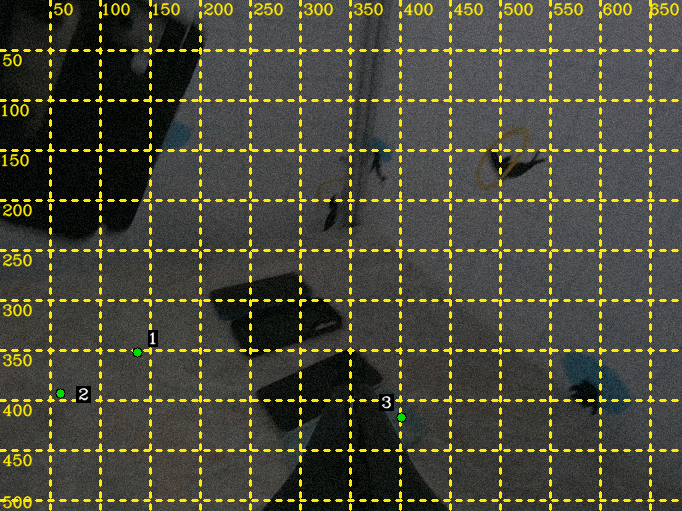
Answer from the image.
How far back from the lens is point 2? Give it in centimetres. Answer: 45.6
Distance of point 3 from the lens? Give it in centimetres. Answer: 47.4
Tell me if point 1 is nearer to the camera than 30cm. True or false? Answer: False.
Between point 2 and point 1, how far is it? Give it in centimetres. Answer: 8.9
